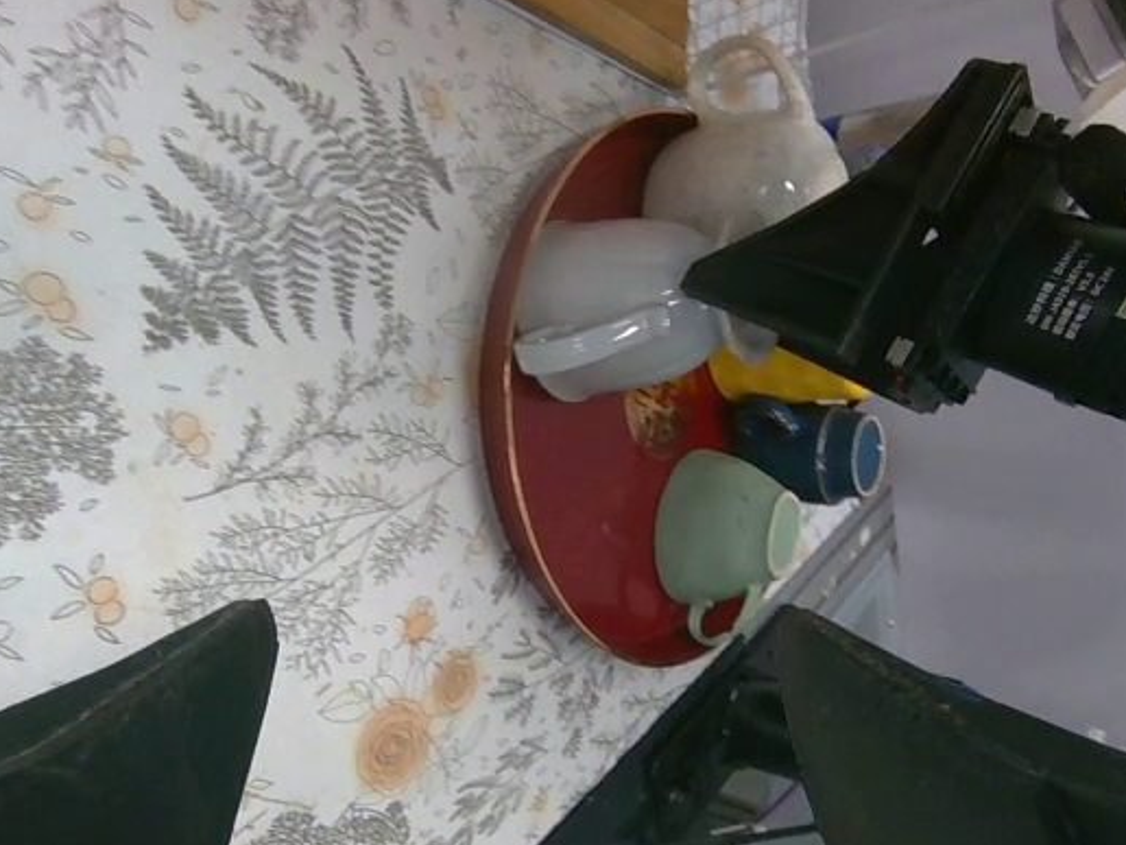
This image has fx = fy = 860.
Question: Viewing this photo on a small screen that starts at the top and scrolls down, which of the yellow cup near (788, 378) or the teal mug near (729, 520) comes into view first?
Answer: The yellow cup.

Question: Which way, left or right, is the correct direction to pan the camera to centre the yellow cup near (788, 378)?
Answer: Right.

